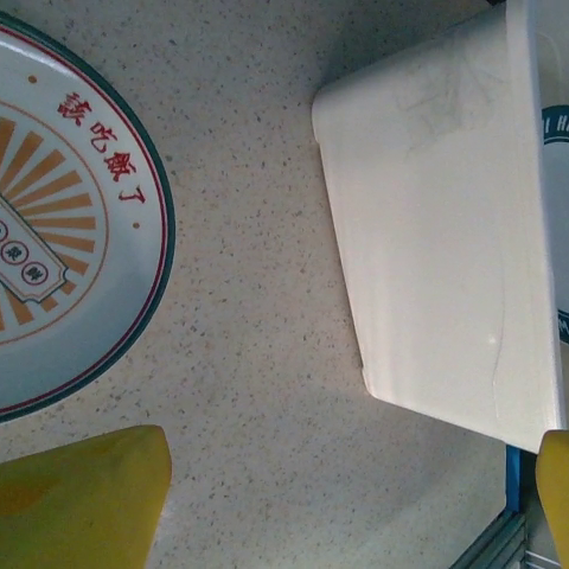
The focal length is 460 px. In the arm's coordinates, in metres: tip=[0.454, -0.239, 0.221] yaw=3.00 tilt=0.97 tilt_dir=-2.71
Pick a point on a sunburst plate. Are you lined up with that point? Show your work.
Sunburst plate: at (37, 237)
Where the gripper would land, going straight down: (37, 354)
Error right in the picture ≈ 0.001 m
Error up in the picture ≈ 0.056 m
Picture right, in the arm's axes = (cos(yaw), sin(yaw)) = (cos(3.00), sin(3.00)) = (-0.990, 0.141)
Picture up, in the arm's axes = (-sin(yaw), cos(yaw)) = (-0.141, -0.990)
Move = error right × picture right + error up × picture up = 0.001 × (-0.990, 0.141) + 0.056 × (-0.141, -0.990) = (-0.009, -0.055) m
Goal = tip + move = (0.454, -0.239) + (-0.009, -0.055) = (0.445, -0.294) m
Length of the move = √((-0.009)² + (-0.055)²) = 0.056 m
Lined up (within 0.02 m)? 0.056 ≥ 0.02, so no
